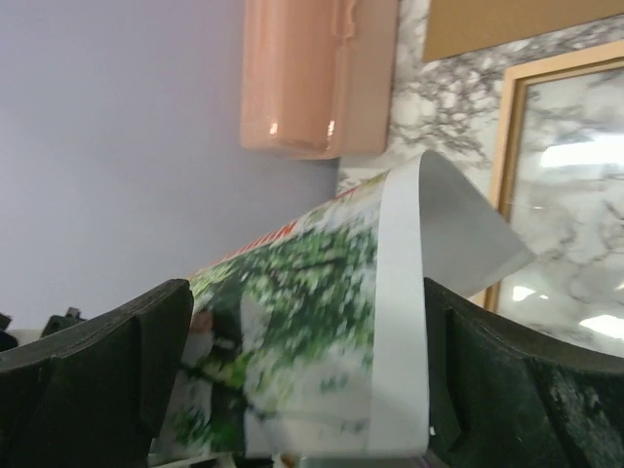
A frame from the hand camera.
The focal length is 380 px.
Between point (241, 220) and point (155, 350), the one that lies farther from the camera is point (241, 220).
Point (484, 402) has a depth from the camera of 8.4 cm.
The distance separating point (241, 220) and point (233, 56) is roughly 32.2 cm.
